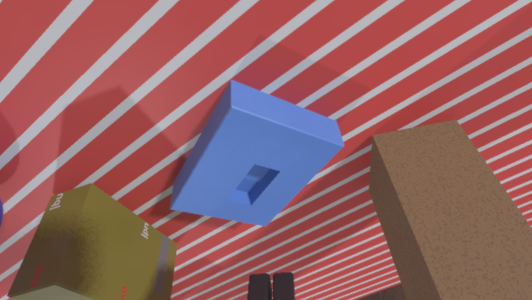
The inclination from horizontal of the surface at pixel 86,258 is 90°.
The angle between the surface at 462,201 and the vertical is 0°.
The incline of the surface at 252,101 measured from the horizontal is 90°.
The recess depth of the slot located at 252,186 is 8 millimetres.
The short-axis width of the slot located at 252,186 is 13 millimetres.
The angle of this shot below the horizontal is 42°.
